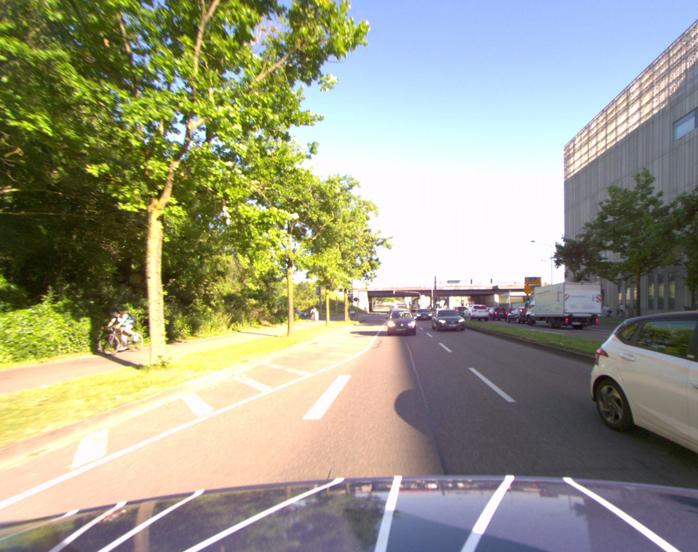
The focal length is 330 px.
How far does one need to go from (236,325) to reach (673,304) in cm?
3966

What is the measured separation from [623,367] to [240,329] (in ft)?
77.9

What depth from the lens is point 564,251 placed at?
32.4 metres

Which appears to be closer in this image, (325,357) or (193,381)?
(193,381)

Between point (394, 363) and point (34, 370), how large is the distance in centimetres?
989

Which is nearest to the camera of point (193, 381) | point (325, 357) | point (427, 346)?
point (193, 381)

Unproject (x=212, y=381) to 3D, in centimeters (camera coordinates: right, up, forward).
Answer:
(-303, -245, 793)

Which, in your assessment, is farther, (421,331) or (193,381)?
(421,331)

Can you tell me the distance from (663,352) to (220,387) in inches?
318

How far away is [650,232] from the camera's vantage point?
2167cm

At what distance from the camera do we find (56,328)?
1219 cm

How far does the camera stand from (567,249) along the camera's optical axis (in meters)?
32.0

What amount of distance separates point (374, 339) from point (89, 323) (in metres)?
11.5

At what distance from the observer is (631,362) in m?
3.27

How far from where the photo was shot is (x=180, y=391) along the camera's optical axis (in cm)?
705

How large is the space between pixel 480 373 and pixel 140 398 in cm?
712

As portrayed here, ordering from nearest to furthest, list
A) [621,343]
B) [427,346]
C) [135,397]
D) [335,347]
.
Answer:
[621,343]
[135,397]
[427,346]
[335,347]

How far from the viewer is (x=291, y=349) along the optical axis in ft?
44.2

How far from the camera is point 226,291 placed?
3059cm

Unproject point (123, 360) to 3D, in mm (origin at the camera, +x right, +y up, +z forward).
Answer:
(-7177, -2830, 11789)

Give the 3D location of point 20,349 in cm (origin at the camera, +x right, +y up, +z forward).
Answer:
(-961, -231, 1133)

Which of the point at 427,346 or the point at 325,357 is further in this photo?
the point at 427,346

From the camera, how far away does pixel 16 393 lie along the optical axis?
770 centimetres
